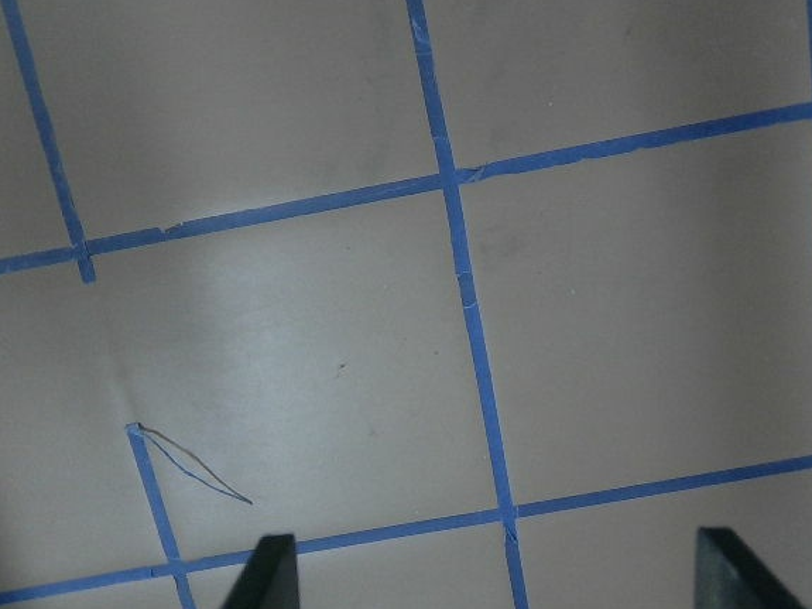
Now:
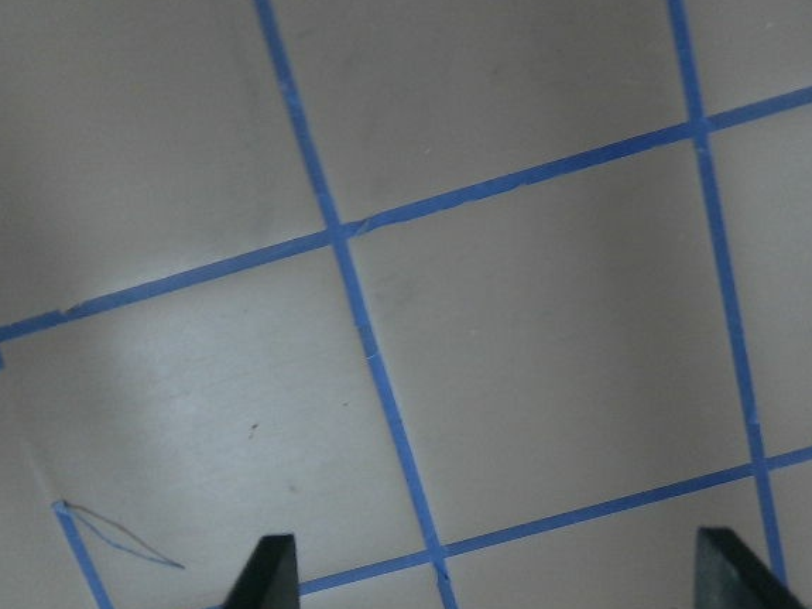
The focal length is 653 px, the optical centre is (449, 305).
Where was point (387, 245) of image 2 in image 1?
[498, 194]
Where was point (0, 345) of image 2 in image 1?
[94, 257]
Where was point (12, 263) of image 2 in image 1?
[119, 176]
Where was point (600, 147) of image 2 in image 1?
[723, 117]
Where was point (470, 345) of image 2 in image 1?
[568, 305]
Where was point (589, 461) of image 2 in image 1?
[671, 434]
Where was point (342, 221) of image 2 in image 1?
[456, 166]
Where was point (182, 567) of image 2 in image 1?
[250, 502]
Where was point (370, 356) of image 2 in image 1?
[466, 306]
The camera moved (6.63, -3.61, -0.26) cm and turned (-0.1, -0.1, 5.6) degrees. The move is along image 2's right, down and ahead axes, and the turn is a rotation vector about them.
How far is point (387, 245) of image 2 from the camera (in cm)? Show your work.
Match in image 1: (498, 194)
Lens distortion: small
With the camera's turn undone = (498, 194) rotated by (0.1, 0.1, -5.6) degrees = (488, 189)
Parallax in x = 488 - 387 = 101 px
Pixels from centre = 488 - 449 = 39 px
Depth = (focal length * move right - pixels from centre * move ahead) / parallax = (653 * 6.63 - 39 * (-0.26)) / 101 = (4329.39 - (-10.14)) / 101 = 4339.53 / 101 = 43.0 cm
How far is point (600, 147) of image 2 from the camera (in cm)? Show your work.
Match in image 1: (723, 117)
Lens distortion: small
With the camera's turn undone = (723, 117) rotated by (0.1, 0.1, -5.6) degrees = (705, 90)
Parallax in x = 705 - 600 = 105 px
Pixels from centre = 705 - 449 = 256 px
Depth = (focal length * move right - pixels from centre * move ahead) / parallax = (653 * 6.63 - 256 * (-0.26)) / 105 = (4329.39 - (-66.56)) / 105 = 4395.95 / 105 = 41.9 cm
